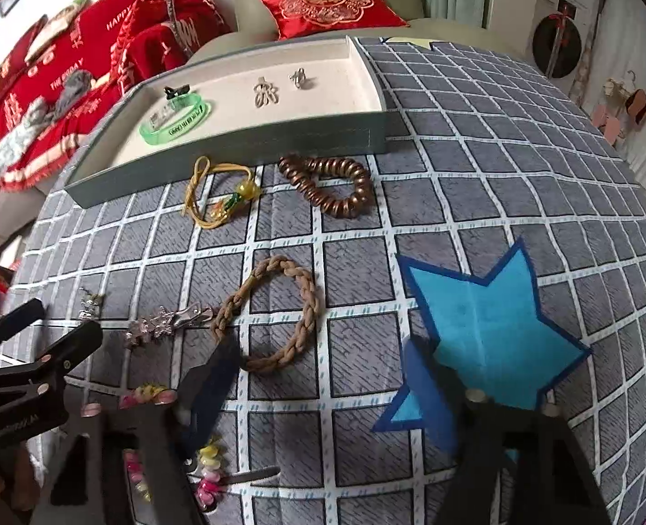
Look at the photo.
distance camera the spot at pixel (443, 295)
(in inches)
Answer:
Approx. 5.2in
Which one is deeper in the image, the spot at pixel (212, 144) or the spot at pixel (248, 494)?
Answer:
The spot at pixel (212, 144)
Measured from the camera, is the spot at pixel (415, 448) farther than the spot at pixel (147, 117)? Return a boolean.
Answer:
False
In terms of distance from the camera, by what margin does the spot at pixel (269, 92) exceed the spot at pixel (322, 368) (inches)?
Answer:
Approx. 4.6in
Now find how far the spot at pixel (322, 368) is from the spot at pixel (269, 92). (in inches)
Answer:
Approx. 10.0in
